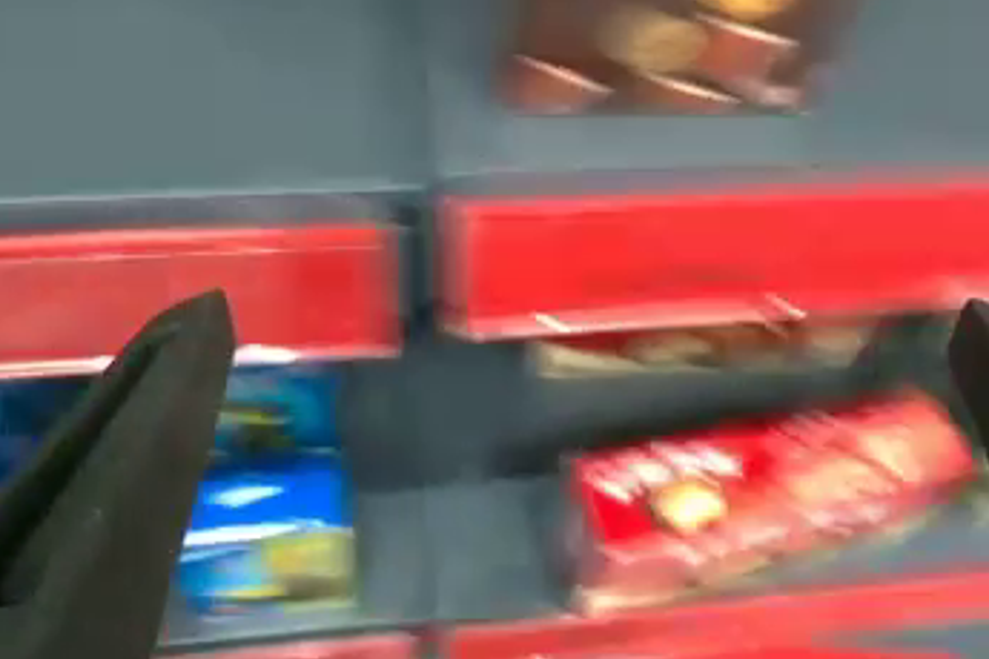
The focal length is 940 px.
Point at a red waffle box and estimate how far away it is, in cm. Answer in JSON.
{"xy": [703, 502], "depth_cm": 55.6}
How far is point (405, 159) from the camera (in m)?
0.261
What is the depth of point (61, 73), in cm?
27.0
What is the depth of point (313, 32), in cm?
28.7
